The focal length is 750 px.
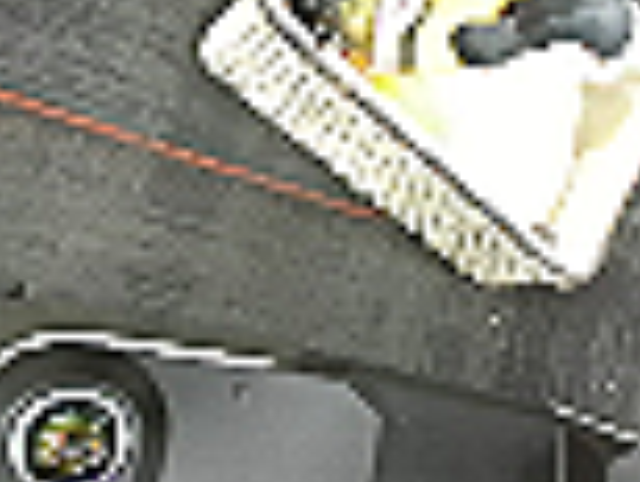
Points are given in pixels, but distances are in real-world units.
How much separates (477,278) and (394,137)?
230 millimetres

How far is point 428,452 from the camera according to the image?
0.525 m

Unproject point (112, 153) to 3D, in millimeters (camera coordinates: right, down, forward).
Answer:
(-178, -76, 691)

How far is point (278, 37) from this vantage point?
58.8cm

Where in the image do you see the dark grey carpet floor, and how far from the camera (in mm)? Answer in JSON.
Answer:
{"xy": [4, 236], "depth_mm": 656}

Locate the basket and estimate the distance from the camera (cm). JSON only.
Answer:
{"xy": [461, 54], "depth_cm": 64.7}

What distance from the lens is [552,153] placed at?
0.713m

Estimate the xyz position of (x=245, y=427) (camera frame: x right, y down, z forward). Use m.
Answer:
(-0.042, 0.108, 0.440)

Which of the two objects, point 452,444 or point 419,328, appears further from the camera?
point 419,328

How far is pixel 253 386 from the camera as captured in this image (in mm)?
447

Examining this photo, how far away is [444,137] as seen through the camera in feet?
2.344

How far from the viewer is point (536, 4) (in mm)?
602

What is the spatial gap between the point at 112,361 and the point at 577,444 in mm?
351

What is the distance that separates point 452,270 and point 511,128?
18.1cm

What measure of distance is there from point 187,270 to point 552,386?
0.431 metres

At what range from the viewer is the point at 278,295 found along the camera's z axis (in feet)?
2.402

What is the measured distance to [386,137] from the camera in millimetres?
619

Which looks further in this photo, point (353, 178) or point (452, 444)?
point (353, 178)
